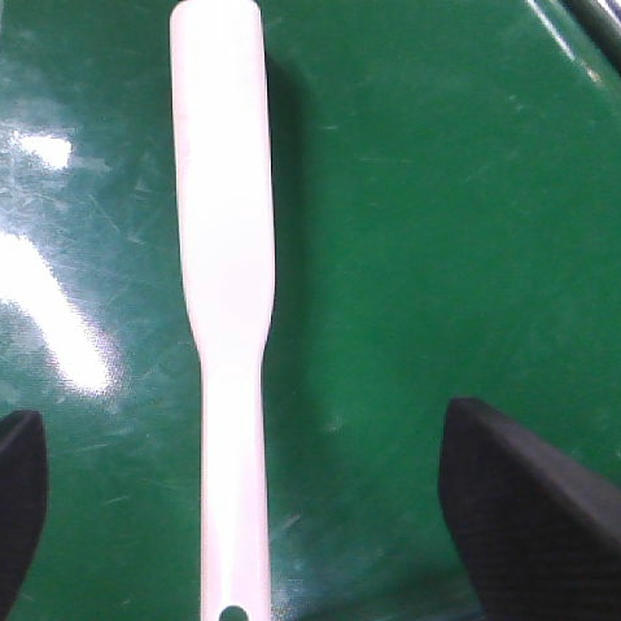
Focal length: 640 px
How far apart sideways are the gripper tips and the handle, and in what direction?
Estimate: 0.008m left.
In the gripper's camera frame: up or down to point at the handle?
Should be up.
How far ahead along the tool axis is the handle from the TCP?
The handle is 0.181m ahead.
